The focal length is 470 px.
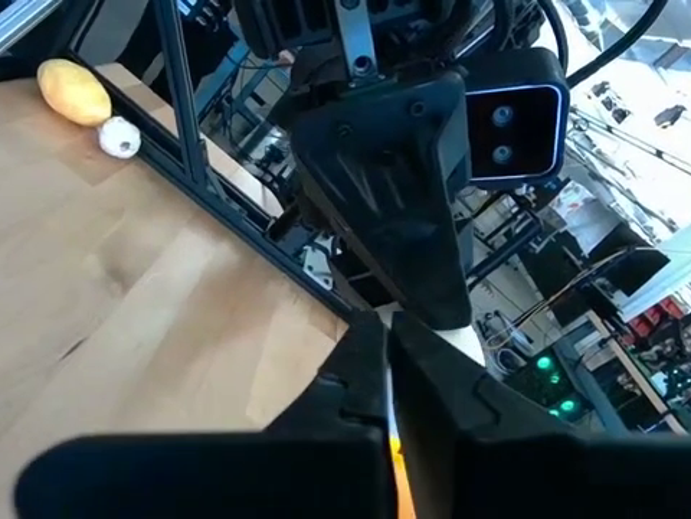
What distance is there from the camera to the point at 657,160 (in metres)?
4.533

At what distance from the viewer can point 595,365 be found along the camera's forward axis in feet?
12.363

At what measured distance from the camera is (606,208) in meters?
4.401

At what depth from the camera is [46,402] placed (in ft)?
0.971

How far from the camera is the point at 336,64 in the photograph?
160 millimetres

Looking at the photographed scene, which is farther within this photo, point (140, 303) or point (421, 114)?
point (140, 303)

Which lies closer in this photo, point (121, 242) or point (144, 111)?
point (121, 242)

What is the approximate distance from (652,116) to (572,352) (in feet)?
8.303

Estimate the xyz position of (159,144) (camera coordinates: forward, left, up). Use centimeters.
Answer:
(61.3, 24.7, 15.1)

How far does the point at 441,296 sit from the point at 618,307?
447.2 centimetres

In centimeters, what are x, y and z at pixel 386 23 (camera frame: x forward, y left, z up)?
(15.8, -1.4, 8.0)

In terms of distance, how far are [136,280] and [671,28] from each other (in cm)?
563.0

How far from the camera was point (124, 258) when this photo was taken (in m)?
0.435

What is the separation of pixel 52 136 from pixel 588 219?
15.485ft

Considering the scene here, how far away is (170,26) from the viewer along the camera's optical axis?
1.694ft

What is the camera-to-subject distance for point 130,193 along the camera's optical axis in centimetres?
50.8

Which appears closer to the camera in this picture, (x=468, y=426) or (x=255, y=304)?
(x=468, y=426)

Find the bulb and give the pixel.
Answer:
(455, 343)
